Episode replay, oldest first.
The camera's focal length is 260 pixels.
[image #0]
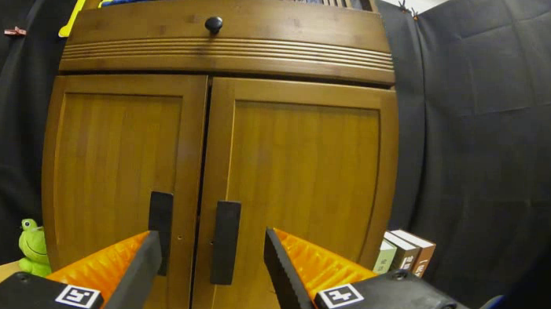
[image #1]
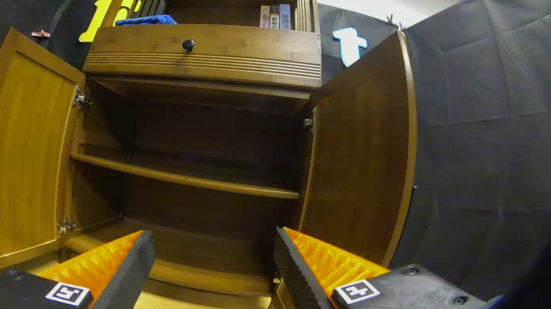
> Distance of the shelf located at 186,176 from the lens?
Roughly 51.3 cm
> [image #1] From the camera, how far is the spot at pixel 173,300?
Roughly 51.3 cm
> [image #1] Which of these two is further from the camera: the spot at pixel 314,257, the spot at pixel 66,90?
The spot at pixel 66,90
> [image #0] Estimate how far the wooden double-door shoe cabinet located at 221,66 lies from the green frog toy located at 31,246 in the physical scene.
Roughly 61.0 cm
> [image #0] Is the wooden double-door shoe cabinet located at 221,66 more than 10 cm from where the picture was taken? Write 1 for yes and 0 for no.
1
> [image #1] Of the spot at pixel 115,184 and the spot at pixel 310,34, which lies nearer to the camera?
The spot at pixel 310,34
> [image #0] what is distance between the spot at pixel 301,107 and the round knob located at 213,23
Roughly 18.2 cm
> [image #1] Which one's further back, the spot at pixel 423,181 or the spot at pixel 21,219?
The spot at pixel 423,181
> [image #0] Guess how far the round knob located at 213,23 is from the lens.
Roughly 29.8 cm
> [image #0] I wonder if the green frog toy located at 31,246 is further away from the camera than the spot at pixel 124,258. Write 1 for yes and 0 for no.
1
